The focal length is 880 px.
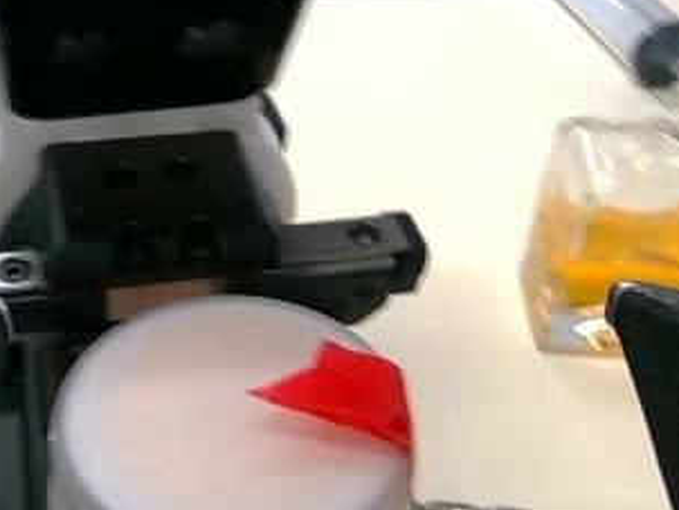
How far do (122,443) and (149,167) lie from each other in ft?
0.203

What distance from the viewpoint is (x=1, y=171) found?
141 mm

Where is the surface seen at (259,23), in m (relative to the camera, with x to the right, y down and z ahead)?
(-0.011, -0.030, 0.116)

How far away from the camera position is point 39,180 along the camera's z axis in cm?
14.0

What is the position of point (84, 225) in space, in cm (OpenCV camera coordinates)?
(-3.8, -0.4, 12.9)

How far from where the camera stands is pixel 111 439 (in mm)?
87

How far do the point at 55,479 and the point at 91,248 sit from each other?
44 millimetres

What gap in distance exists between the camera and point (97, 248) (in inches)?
5.01

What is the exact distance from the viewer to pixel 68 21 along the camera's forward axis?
4.17 inches

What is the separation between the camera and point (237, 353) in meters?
0.100

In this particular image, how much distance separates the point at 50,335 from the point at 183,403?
4.6cm

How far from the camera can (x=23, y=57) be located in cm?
11.2

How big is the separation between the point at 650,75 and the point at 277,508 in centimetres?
54.9

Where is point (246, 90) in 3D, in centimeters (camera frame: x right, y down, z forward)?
(-1.5, -2.5, 13.6)

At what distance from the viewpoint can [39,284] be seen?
12.7cm

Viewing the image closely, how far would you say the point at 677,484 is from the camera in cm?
9.3

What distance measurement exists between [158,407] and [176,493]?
0.45 inches
